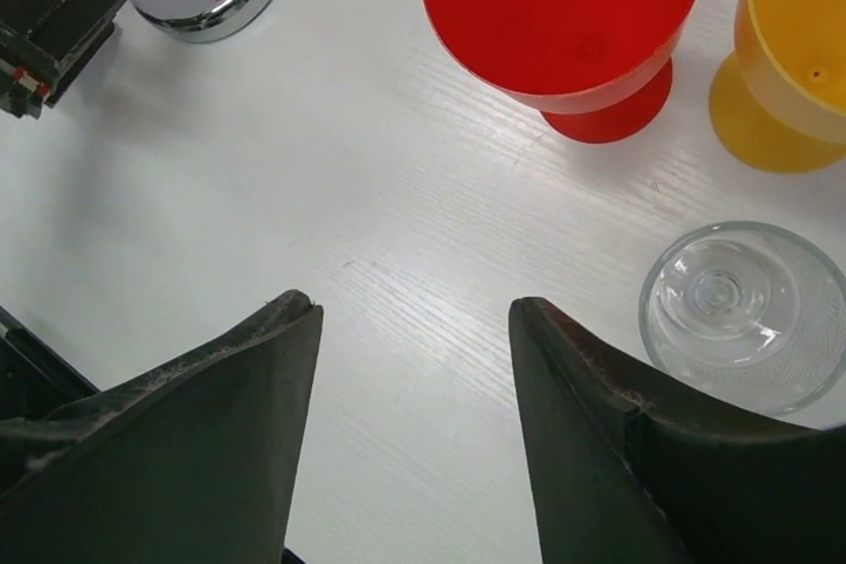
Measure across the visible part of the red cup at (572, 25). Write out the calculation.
Physical size: about 7.4 cm
Endpoints: (433, 25), (682, 25)
Size in pixels = 682 - 433 = 249 px
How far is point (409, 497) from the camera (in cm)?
36.9
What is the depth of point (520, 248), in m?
0.343
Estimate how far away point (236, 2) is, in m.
0.398
